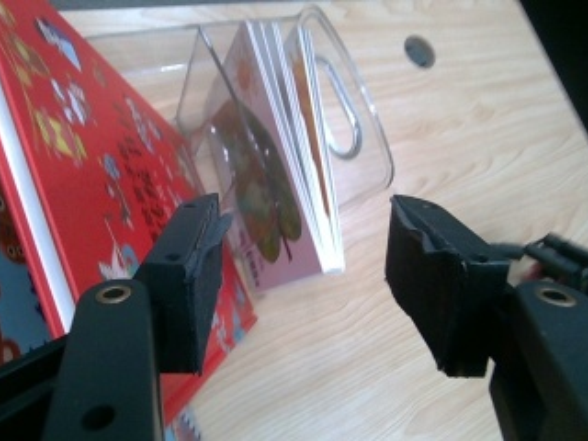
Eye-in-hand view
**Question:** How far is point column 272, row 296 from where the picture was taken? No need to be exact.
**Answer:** Around 36 centimetres

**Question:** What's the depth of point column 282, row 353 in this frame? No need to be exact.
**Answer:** Around 35 centimetres

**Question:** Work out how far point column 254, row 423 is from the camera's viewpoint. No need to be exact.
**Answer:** Around 33 centimetres

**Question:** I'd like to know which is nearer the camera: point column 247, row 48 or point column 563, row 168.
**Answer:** Point column 247, row 48

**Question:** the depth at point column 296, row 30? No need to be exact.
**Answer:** Around 28 centimetres

